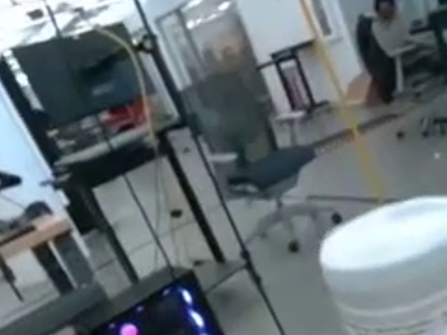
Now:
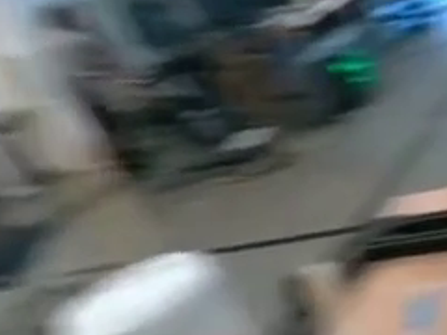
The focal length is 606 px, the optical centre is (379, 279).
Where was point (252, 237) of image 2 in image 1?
out of view
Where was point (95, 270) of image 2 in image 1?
[339, 199]
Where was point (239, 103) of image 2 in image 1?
out of view
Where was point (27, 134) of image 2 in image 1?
[308, 66]
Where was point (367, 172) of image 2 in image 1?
out of view
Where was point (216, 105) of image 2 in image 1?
out of view
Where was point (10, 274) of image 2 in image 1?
[271, 188]
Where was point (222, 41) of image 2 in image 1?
out of view
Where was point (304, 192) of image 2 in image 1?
out of view
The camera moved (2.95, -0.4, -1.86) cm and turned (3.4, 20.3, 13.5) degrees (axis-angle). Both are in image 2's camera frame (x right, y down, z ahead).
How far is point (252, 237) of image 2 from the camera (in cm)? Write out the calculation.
Same point in image 1: out of view, so can't triangulate
Depth ≈ 348.5 cm
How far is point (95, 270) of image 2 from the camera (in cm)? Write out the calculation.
Same point in image 1: (339, 199)
Lens distortion: small
With the camera's turn undone = (339, 199) rotated by (-3.4, -20.3, -13.5) degrees = (96, 269)
Parallax in x = 96 - 95 = 1 px, too small to triangulate
Depth ≈ 388.7 cm
